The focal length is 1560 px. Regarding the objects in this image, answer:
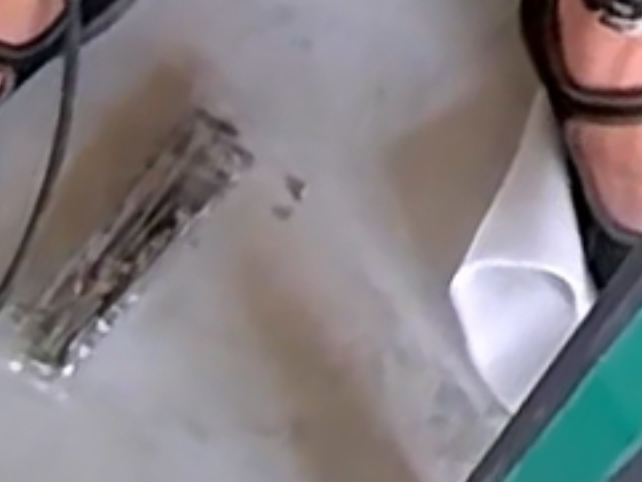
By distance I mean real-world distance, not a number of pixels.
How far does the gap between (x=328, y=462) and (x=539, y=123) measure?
21.8 cm

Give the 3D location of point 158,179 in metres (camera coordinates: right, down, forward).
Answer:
(-0.088, -0.033, 0.841)

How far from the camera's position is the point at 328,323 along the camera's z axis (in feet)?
2.76

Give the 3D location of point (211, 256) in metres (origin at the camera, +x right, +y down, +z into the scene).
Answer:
(-0.059, 0.009, 0.845)

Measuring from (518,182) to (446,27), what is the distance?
12.1 cm

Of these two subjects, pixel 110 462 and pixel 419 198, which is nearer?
pixel 110 462

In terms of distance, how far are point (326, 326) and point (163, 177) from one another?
0.12m

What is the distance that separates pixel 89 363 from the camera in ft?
2.64

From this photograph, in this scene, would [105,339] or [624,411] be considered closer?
[624,411]

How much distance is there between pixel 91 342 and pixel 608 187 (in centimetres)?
27.9

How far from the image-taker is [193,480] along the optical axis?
0.80 metres

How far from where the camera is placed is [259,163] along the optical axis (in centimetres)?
87.0

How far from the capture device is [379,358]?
831mm

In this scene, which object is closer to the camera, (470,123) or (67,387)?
(67,387)

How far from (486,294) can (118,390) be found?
0.20m

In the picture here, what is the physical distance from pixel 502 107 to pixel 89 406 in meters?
0.29

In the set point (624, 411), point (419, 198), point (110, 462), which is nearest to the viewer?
point (624, 411)

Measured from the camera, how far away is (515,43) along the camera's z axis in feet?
3.02

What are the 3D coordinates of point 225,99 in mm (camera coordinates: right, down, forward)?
(-54, -80, 878)

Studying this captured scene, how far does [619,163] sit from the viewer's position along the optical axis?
823 millimetres

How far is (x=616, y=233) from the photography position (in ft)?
2.70

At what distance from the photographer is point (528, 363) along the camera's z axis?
0.82m

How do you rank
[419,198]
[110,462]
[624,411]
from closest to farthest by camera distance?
[624,411]
[110,462]
[419,198]
